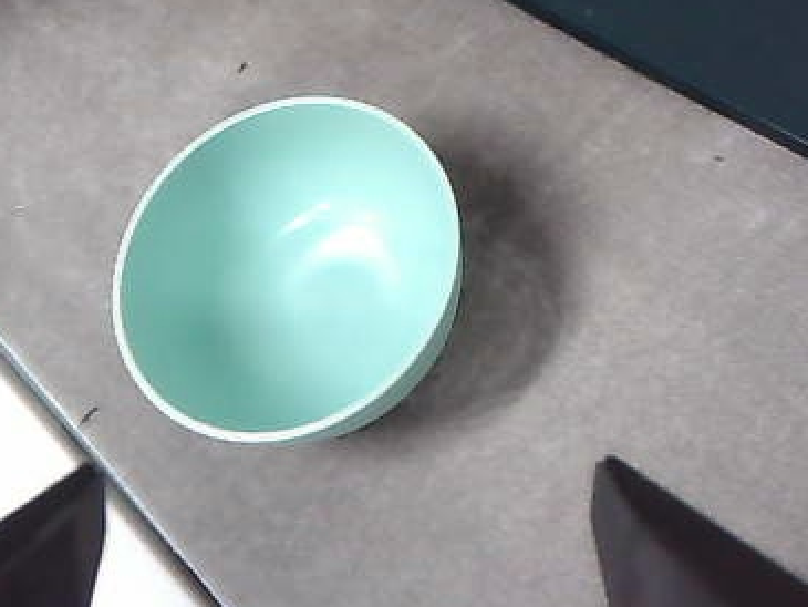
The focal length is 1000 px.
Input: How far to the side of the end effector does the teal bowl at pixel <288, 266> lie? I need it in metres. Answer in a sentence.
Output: Lining my fingers up with the teal bowl at pixel <288, 266> takes a sideways move of 0.022 m to the left.
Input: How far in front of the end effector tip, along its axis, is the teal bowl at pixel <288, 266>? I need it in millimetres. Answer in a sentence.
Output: The axial distance from the jaws to the teal bowl at pixel <288, 266> is 244 mm.
